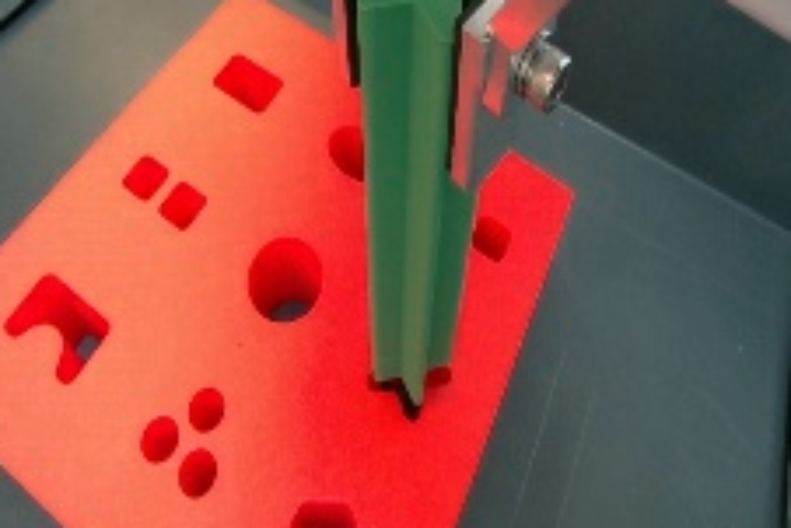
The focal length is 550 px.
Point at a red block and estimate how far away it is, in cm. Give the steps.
Pixel: (166, 354)
Opposite edges: (39, 209), (469, 477)
Size in the image = sqrt((469 - 39)**2 + (477 - 209)**2) = 507 px
Physical size ~ 22.3 cm
Depth = focal length * physical size / size in the image = 550 * 22.3 / 507 = 24.2 cm
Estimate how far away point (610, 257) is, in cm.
33.9
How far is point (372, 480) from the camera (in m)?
0.22
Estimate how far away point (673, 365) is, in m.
0.31
